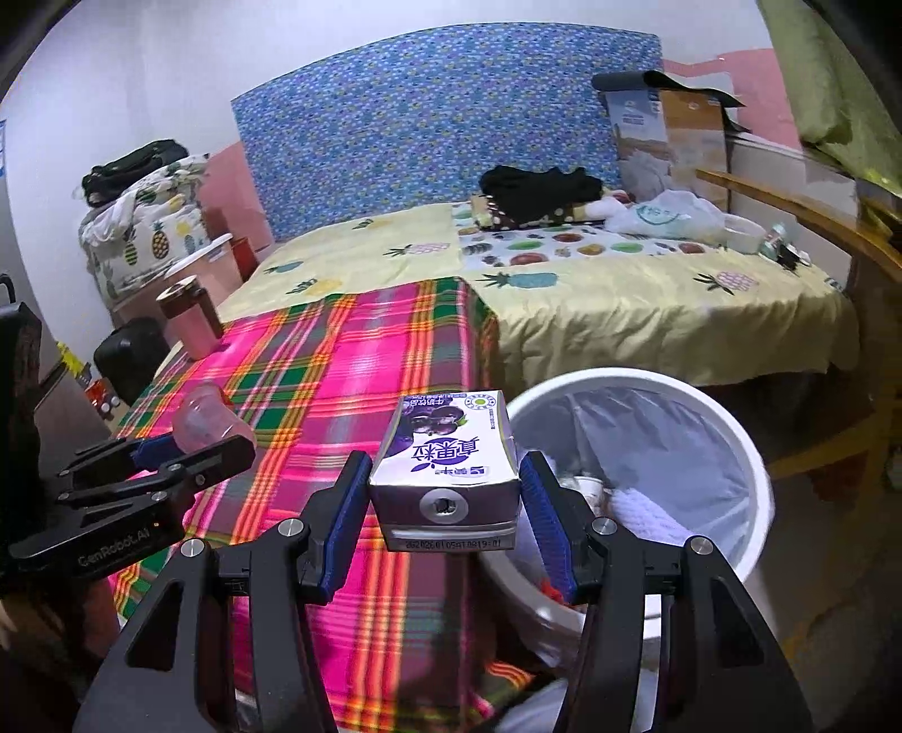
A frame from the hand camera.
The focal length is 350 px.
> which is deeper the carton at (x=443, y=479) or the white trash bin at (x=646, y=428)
The white trash bin.
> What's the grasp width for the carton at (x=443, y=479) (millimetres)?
49 mm.
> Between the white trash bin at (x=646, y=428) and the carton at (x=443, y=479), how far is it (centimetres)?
28.5 cm.
